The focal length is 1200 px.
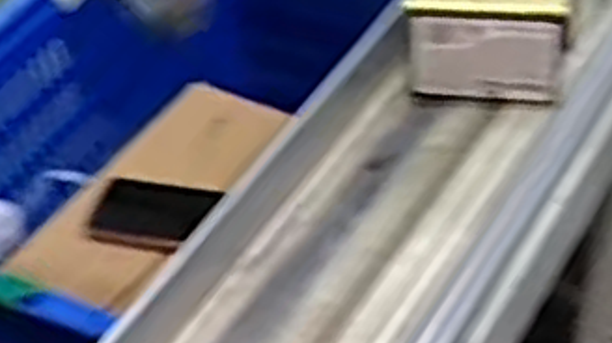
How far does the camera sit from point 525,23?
2.907 ft

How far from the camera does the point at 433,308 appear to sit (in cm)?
78.4

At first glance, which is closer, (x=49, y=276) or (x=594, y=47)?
(x=594, y=47)

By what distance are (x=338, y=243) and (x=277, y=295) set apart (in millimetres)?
59

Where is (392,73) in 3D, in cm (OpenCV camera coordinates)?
(6.8, -7.7, 93.8)

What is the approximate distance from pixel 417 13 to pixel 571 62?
173 mm

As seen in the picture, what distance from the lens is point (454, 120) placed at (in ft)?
3.100

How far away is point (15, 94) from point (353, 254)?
623 millimetres

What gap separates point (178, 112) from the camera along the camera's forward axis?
127.9 cm

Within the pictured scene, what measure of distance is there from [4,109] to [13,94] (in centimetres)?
2.2

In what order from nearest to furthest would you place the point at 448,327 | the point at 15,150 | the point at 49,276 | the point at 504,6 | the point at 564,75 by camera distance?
1. the point at 448,327
2. the point at 504,6
3. the point at 564,75
4. the point at 49,276
5. the point at 15,150

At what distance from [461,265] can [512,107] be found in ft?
0.566

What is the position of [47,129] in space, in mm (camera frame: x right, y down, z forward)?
(-291, -48, 1365)

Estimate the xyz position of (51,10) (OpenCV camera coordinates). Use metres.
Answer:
(-0.278, -0.176, 1.318)

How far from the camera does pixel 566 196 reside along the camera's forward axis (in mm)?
879

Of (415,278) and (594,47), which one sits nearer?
(415,278)

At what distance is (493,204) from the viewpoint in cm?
84.4

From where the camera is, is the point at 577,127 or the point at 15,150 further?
the point at 15,150

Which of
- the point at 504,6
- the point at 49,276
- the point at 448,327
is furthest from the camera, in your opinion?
the point at 49,276

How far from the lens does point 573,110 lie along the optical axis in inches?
35.32

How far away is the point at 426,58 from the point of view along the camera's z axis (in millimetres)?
921

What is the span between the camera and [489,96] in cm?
93.2

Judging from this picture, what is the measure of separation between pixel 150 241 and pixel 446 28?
390mm
